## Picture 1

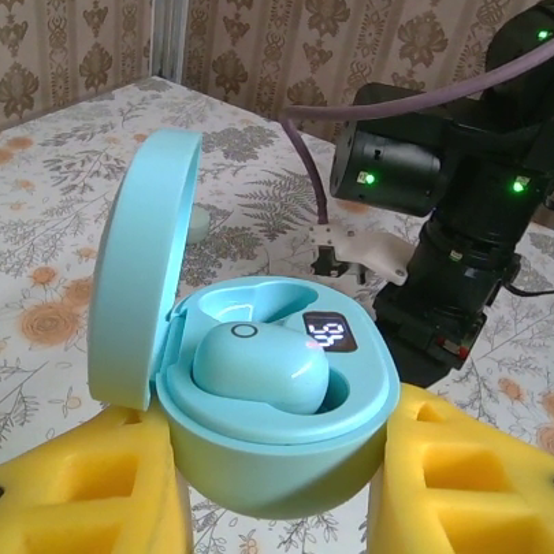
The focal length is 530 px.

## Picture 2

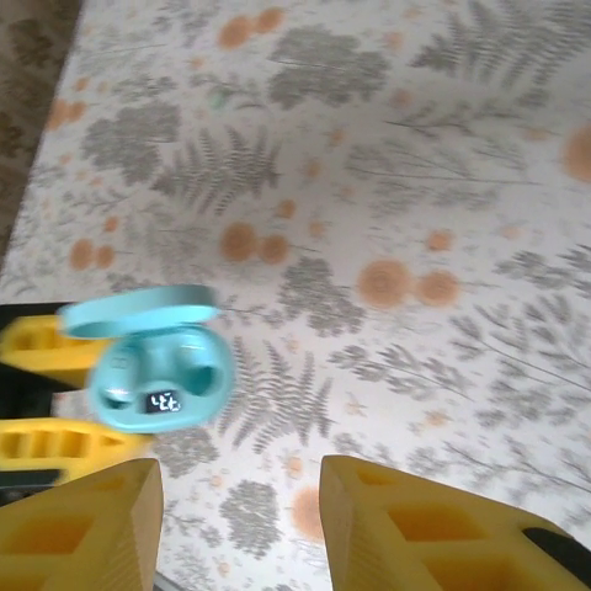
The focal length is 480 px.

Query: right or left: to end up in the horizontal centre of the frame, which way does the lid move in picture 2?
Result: right
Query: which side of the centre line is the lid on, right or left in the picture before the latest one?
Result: left
